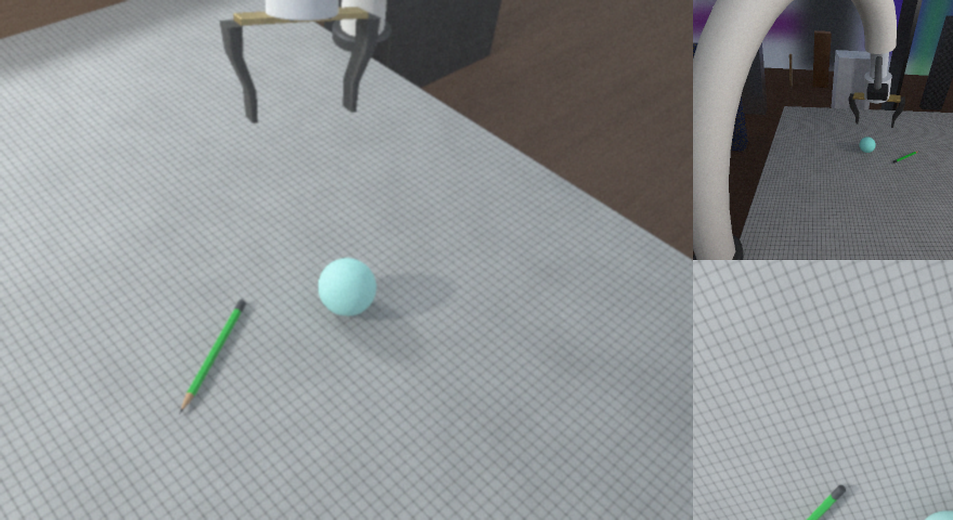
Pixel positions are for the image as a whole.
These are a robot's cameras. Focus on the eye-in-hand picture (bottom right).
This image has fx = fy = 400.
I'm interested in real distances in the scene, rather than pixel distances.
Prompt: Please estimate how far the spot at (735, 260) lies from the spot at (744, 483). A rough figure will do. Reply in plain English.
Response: Around 0.20 m, point to point.

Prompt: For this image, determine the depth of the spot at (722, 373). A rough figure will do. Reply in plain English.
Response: Roughly 0.36 m from the viewpoint.

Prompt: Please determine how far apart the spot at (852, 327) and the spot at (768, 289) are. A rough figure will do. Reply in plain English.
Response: I'd say 0.07 m.

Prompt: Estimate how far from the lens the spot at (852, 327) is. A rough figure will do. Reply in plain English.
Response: It's 0.31 m away.

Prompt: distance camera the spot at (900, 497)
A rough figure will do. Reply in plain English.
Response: Close to 0.35 m.

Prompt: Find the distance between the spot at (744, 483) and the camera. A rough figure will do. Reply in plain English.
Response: The depth is 0.40 m.

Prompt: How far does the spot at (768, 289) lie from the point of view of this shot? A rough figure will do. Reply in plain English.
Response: The depth is 0.32 m.

